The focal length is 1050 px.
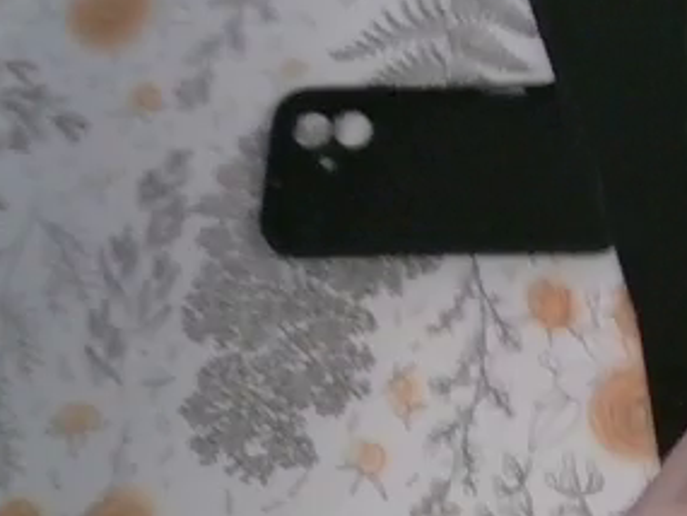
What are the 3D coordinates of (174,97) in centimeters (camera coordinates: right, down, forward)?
(-7.2, -7.1, 48.6)

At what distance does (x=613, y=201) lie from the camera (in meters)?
0.107

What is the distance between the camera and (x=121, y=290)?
45.5cm

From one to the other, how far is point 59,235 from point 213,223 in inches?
2.60

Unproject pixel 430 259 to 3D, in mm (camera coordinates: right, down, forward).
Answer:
(37, 0, 429)

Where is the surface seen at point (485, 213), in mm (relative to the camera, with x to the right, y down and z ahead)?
(59, -18, 427)

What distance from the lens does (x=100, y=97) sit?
1.621ft

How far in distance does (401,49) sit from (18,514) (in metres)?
0.245

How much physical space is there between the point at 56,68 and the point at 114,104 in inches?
1.42

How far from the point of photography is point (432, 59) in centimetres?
46.5

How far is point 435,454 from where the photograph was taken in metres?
0.399

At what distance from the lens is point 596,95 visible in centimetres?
10.4

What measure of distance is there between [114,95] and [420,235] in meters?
0.159

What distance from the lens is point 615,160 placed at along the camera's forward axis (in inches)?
4.14

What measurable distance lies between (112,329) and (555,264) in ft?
0.596

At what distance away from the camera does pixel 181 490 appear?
16.39 inches

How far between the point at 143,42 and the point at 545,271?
0.217m

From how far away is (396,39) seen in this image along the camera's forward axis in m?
0.473
